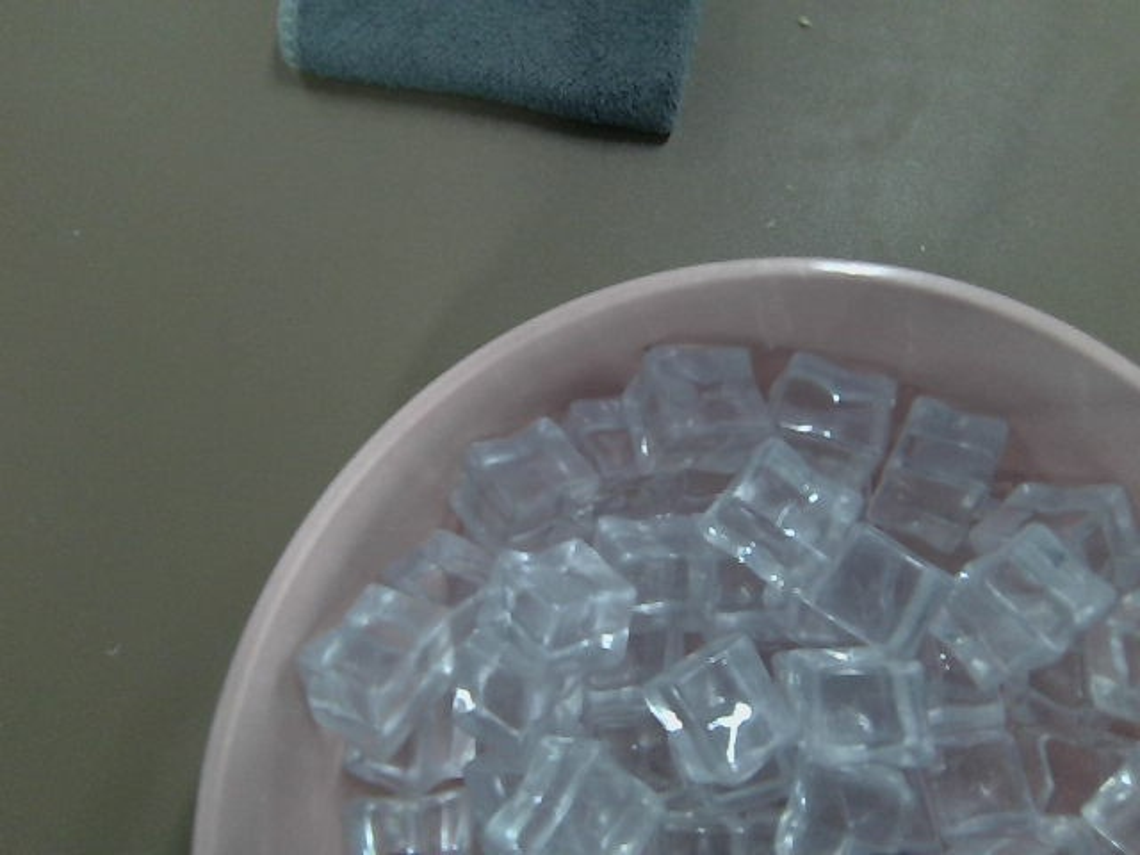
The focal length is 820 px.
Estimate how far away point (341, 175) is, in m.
0.252
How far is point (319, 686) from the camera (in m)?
0.154
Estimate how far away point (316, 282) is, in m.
0.248
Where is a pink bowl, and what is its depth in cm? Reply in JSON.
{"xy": [948, 337], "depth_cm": 15.5}
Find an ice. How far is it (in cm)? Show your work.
Pixel: (932, 490)
Edges: (891, 454), (987, 493)
Span in pixels = sqrt((987 - 891)^2 + (493 - 454)^2) = 104 px
Physical span ≈ 2.1 cm
Distance from the camera = focal length * physical span / span in pixels = 820 * 2.1 / 104 = 16.6 cm
